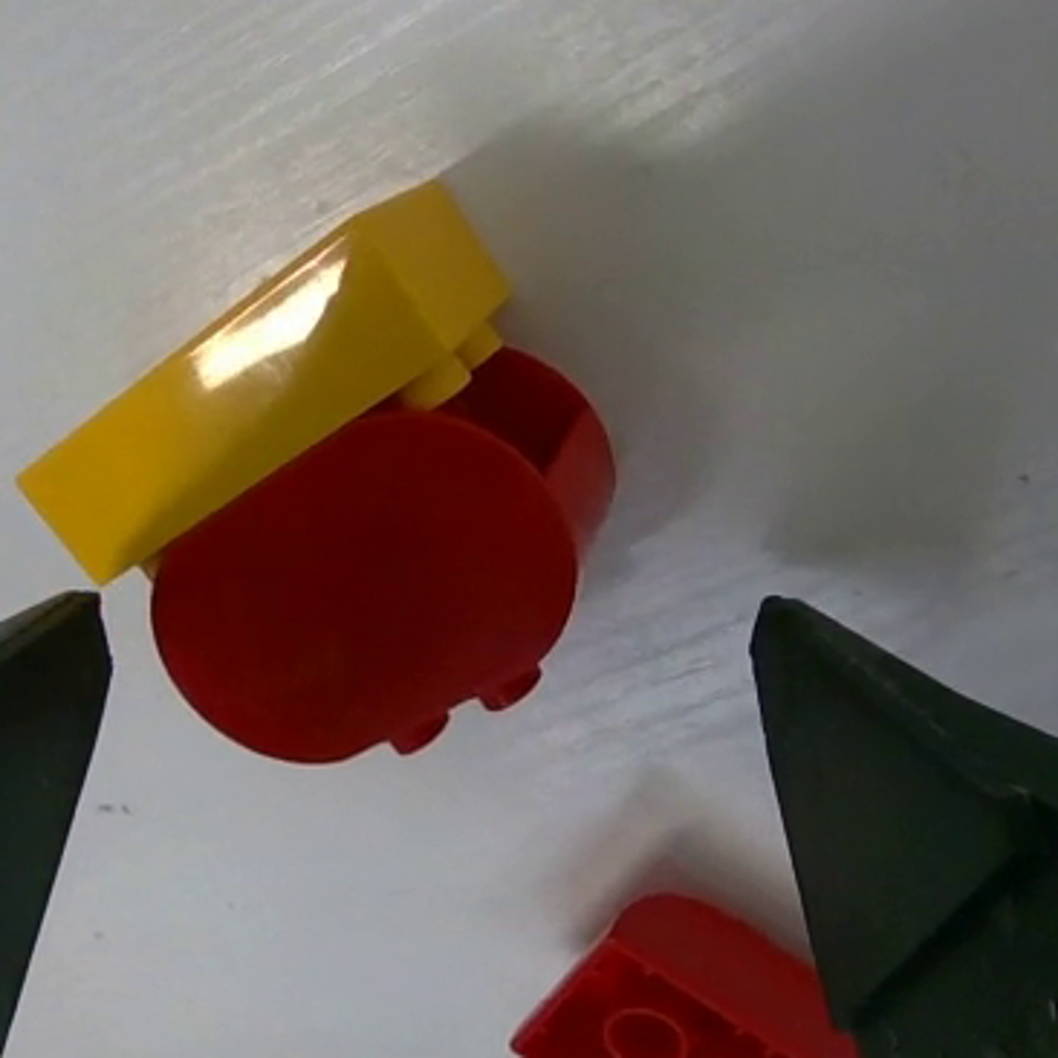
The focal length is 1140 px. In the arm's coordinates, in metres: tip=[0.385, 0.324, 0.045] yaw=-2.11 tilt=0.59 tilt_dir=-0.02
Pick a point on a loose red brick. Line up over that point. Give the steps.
Loose red brick: at (706, 1042)
Where the gripper would land: (425, 628)
Gap right in the picture: about 0.041 m
Gap up in the picture: about -0.068 m
Picture right, in the arm's axes = (cos(yaw), sin(yaw)) = (cos(-2.11), sin(-2.11)) = (-0.513, -0.858)
Picture up, in the arm's axes = (-sin(yaw), cos(yaw)) = (0.858, -0.513)
Move = gap right * picture right + gap up * picture up = 0.041 * (-0.513, -0.858) + (-0.068) * (0.858, -0.513) = (-0.079, 0.000) m
New position = tip + move = (0.385, 0.324) + (-0.079, 0.000) = (0.306, 0.324) m
Length of the move = sqrt((-0.079)^2 + 0.000^2) = 0.079 m
Lined up already (within 0.02 m)? 0.079 >= 0.02, so no
